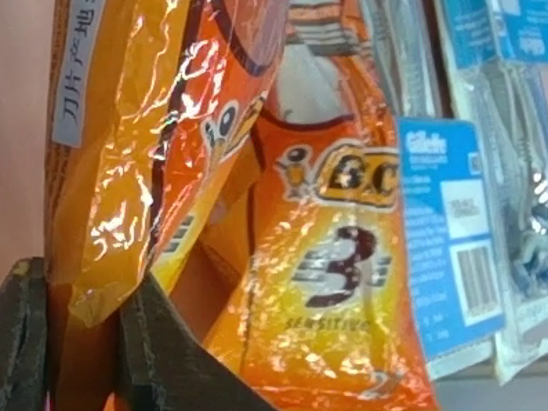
Depth estimate for point <340, 355>, please. Give it in cm. Just the number. -> 20.9
What distance is there between point <235, 392> and point <89, 65> in cm? Just the number. -> 4.5
How far is point <235, 392> from me, looking through this camera in cm? Just the number. -> 9.1
distance point <243, 184> and point <80, 400>
Give it in cm. Just the number. -> 9.4
At what distance from the camera does point <494, 206> appear in cm? Just the number. -> 36.0
